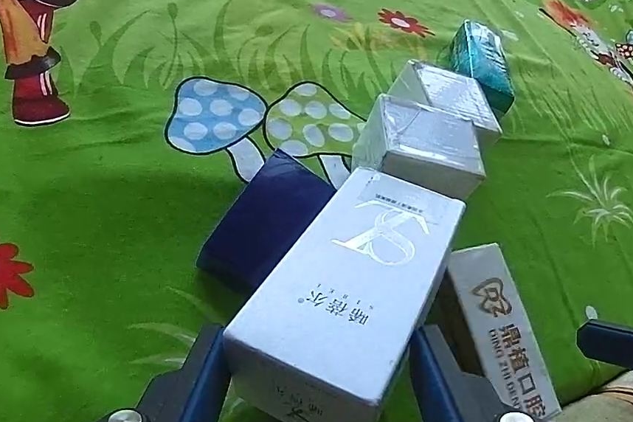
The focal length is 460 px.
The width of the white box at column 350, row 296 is 4.0 centimetres.
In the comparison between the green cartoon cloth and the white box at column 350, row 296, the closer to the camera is the white box.
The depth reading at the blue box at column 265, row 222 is 14.6 centimetres.
